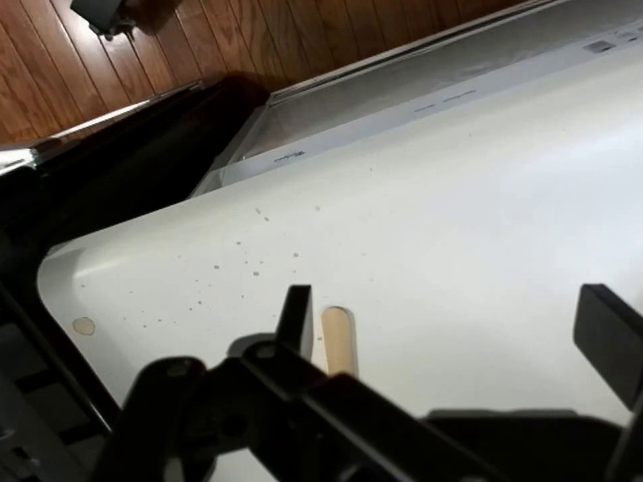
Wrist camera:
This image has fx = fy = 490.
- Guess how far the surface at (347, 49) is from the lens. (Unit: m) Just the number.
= 1.129
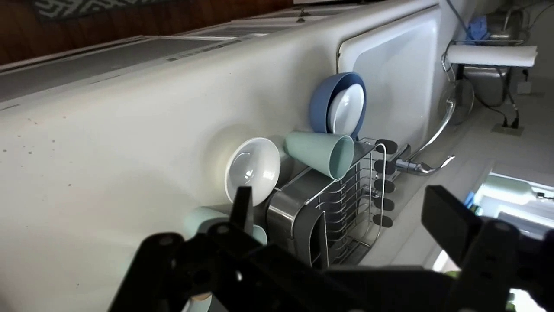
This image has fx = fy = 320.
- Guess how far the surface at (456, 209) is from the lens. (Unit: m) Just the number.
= 0.131
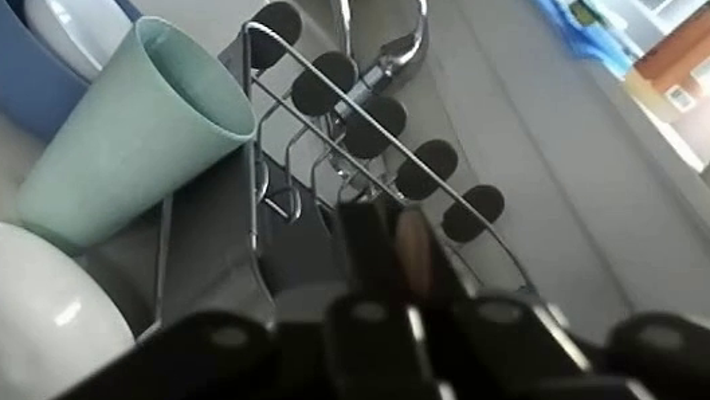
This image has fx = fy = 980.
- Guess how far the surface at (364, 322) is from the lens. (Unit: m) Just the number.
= 0.127
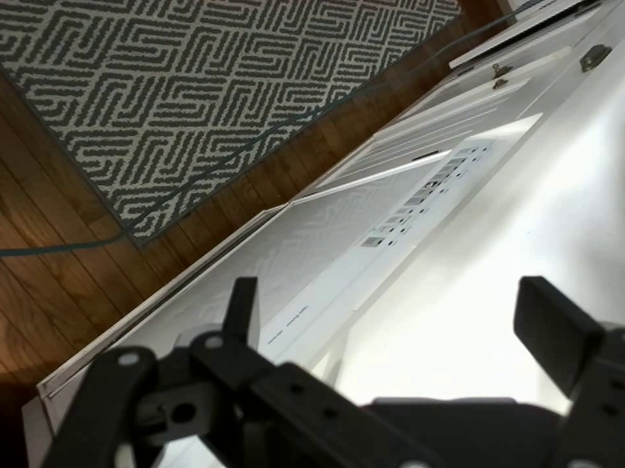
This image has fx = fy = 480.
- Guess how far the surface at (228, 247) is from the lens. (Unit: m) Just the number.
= 1.090
